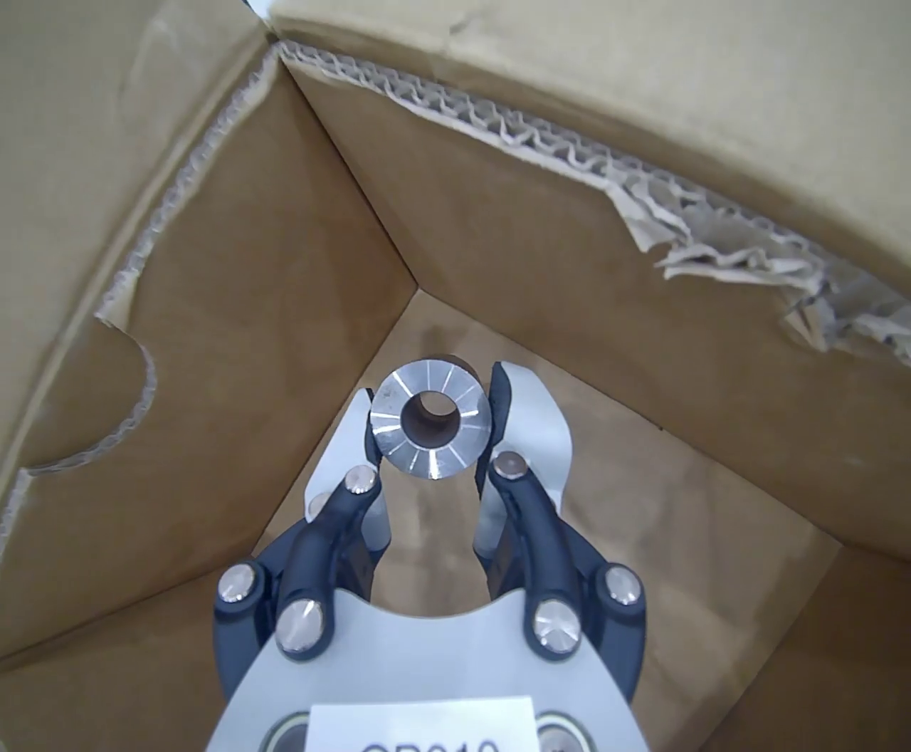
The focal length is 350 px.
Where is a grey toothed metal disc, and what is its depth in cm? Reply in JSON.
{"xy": [415, 392], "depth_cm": 10.5}
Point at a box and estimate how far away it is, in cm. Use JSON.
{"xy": [653, 207], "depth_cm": 6.3}
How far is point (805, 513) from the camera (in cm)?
16.2
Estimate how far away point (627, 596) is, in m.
0.064
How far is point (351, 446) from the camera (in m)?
0.098
